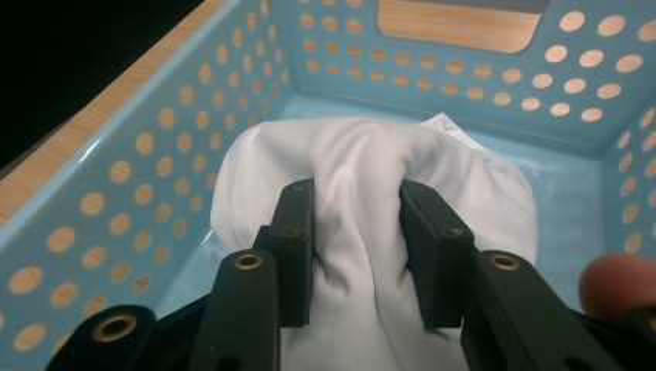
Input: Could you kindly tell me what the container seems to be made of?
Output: It seems to be made of plastic.
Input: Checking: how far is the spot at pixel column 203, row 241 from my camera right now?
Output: 0.183 m
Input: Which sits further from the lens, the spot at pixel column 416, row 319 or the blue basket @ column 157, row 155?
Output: the blue basket @ column 157, row 155
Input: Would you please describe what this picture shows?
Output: A black two-jawed gripper is pinching a bunched white cloth inside a light blue basket with round holes, which sits on a wooden surface, and a fingertip is visible at the right edge.
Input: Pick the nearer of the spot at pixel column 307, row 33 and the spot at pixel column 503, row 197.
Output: the spot at pixel column 503, row 197
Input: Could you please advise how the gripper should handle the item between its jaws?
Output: Pinch the soft folds firmly and lift slowly so that it doesn't slip or snag.
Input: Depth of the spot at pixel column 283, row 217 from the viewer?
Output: 0.081 m
